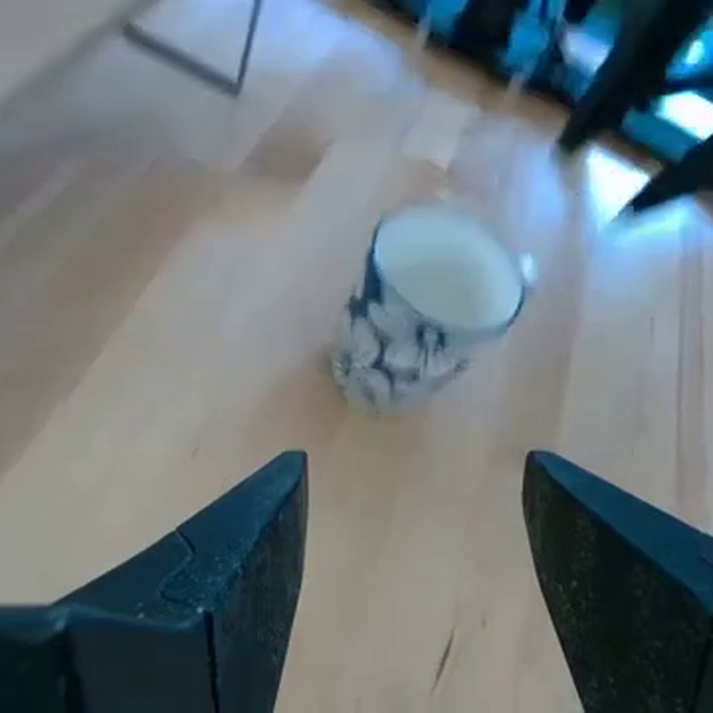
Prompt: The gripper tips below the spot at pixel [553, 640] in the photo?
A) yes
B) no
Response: B

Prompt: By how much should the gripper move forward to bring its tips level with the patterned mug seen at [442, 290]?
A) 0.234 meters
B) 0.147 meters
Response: A

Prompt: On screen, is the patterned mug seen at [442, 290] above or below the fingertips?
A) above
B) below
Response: A

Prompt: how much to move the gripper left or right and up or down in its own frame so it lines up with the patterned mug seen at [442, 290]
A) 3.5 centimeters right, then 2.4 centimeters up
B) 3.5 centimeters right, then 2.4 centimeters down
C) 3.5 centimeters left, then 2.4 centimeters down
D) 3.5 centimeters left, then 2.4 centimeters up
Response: B

